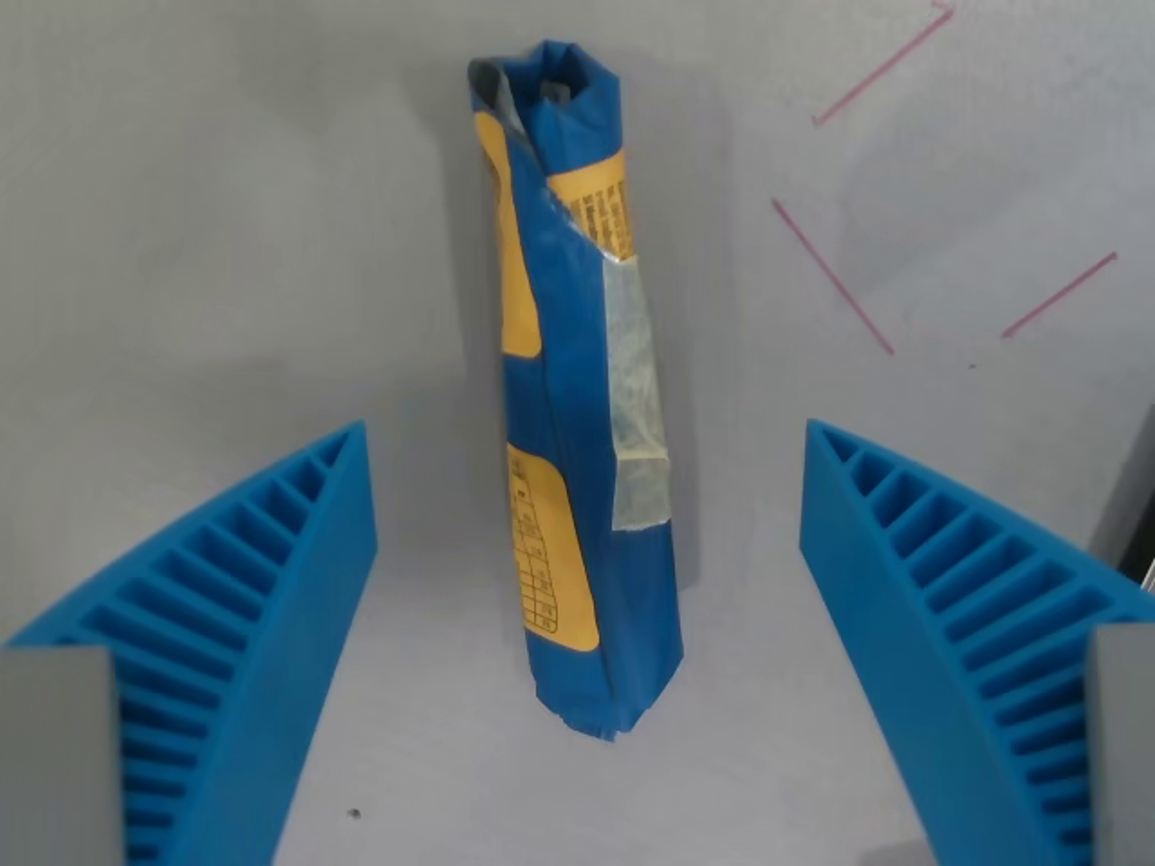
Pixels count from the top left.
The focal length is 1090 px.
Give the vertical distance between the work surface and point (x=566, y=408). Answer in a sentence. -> Its height is 0.033 meters.
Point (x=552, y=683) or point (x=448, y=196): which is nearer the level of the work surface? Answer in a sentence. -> Point (x=448, y=196) is lower.
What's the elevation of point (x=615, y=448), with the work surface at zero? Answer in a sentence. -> Its height is 0.034 meters.
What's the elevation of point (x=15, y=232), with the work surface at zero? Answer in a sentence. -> Its height is 0.000 meters.
